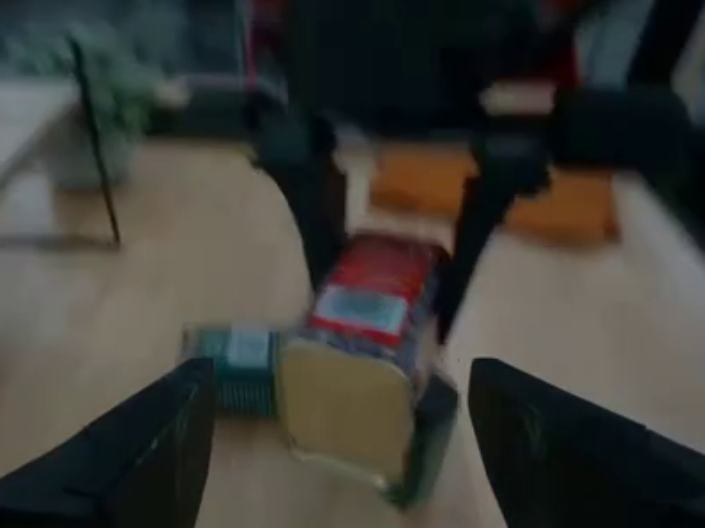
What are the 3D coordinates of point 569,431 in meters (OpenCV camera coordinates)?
(0.028, 0.022, 0.078)

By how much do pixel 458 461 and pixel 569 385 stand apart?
10.8 cm

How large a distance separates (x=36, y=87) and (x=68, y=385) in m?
0.22

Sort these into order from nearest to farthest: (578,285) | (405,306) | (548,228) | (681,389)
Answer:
(405,306), (681,389), (578,285), (548,228)

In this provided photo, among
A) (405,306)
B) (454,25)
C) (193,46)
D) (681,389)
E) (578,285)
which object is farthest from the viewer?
(193,46)

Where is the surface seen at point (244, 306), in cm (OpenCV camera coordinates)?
(-8.5, 3.3, 44.2)

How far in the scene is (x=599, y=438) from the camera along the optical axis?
76mm

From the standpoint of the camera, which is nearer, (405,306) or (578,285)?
(405,306)

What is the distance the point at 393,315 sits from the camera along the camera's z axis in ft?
0.66

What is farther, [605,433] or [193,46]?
[193,46]

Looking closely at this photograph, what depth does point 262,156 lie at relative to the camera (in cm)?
22.5

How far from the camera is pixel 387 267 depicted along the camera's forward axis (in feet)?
0.74

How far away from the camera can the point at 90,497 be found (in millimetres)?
55

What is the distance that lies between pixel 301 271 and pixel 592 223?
276mm

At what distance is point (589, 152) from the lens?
19.9cm

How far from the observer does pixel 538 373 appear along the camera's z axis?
412mm

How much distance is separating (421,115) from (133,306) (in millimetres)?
310

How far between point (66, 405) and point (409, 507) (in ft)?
0.73

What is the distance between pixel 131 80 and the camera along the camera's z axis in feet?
1.72

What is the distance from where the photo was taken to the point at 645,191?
639mm

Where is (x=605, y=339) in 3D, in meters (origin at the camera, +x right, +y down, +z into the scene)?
(0.187, 0.057, 0.445)

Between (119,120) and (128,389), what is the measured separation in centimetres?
27.8

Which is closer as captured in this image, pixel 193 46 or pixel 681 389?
pixel 681 389
